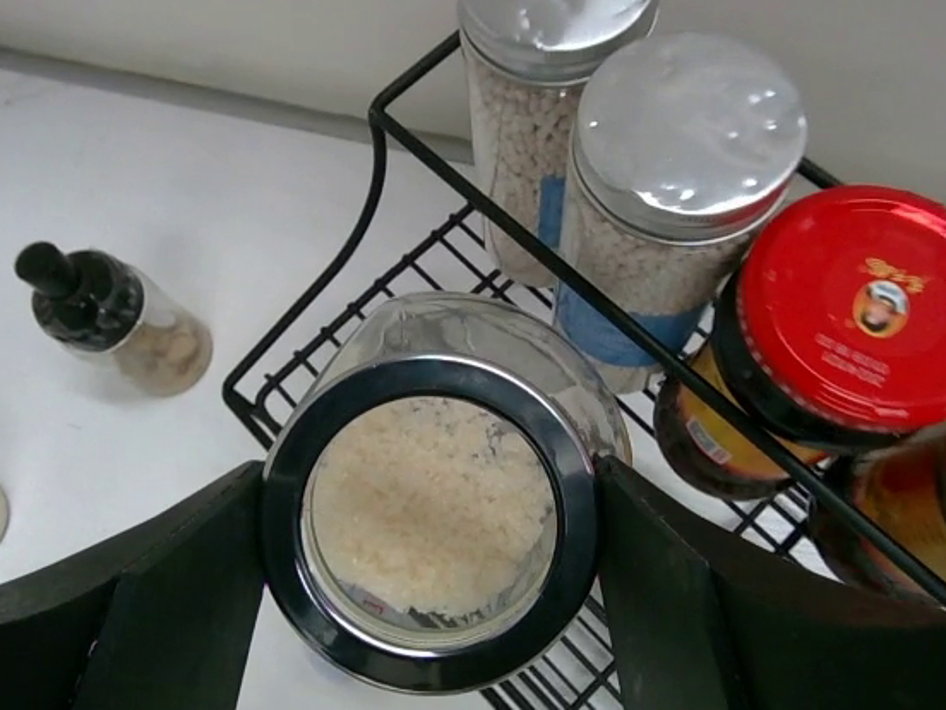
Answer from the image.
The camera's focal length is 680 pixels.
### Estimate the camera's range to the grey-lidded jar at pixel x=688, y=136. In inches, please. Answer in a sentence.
The estimated depth of the grey-lidded jar at pixel x=688, y=136 from the camera is 6.6 inches.

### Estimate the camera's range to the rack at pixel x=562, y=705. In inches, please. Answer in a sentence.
The estimated depth of the rack at pixel x=562, y=705 from the camera is 15.5 inches.

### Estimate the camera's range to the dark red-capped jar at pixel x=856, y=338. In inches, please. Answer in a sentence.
The estimated depth of the dark red-capped jar at pixel x=856, y=338 from the camera is 6.5 inches.

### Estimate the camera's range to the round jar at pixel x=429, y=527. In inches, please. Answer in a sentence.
The estimated depth of the round jar at pixel x=429, y=527 from the camera is 5.4 inches.

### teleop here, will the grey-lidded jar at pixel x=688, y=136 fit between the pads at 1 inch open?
No

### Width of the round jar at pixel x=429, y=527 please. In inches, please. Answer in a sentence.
The width across the round jar at pixel x=429, y=527 works out to 2.6 inches.

